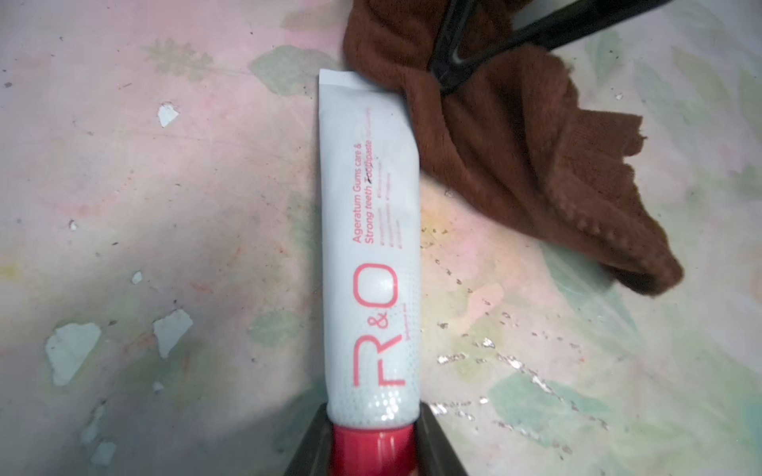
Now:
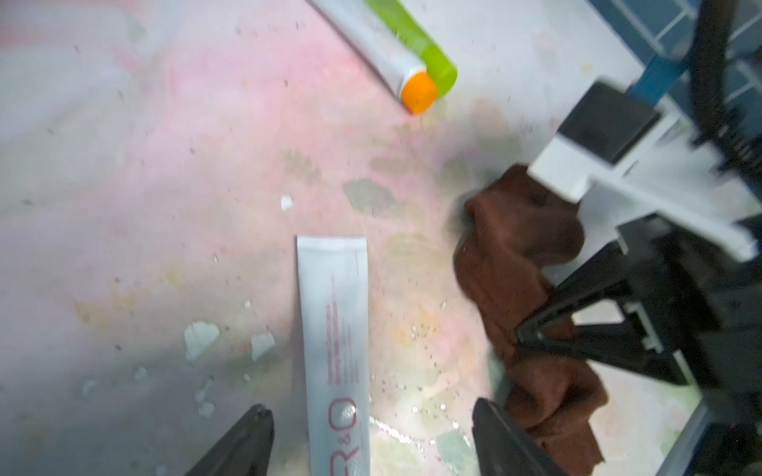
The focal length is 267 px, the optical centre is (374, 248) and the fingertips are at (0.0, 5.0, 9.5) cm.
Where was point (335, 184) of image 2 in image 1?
[238, 67]
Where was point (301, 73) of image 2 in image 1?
out of view
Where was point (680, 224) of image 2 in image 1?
out of view
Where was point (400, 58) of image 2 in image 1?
out of view
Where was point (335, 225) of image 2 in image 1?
[251, 123]
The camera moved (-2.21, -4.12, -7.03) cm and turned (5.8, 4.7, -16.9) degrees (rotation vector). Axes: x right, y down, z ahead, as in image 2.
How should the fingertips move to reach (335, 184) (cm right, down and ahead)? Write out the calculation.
In image 1: (238, 67)
Lens distortion: small
Corrected for the turn = (238, 67) rotated by (-5.8, -4.7, 16.9) degrees = (274, 65)
Shift in y = 65 - 184 = -119 px
Pixels from centre = 65 - 248 = -183 px
Depth = (focal length * move down - pixels from centre * move ahead) / shift = (267 * (-4.12) - (-183) * (-7.03)) / (-119) = (-1100.04 - 1286.49) / (-119) = -2386.53 / (-119) = 20.1 cm
Right of the camera: about -2.9 cm
Down from the camera: about -4.5 cm
From the fingertips = (right, down, depth) - fingertips = (-2.9, -4.5, 20.1) - (0.0, 5.0, 9.5) = (-2.9, -9.5, 10.6) cm
Would the fingertips close on that exact spot? no
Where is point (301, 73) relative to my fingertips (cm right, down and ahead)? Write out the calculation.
In image 1: out of view, so can't triangulate
Estimated depth: about 22.5 cm
Right of the camera: about -6.2 cm
Down from the camera: about -13.9 cm
From the fingertips = (right, down, depth) - fingertips = (-6.2, -13.9, 22.5) - (0.0, 5.0, 9.5) = (-6.2, -18.9, 13.0) cm
Would the fingertips close on that exact spot? no
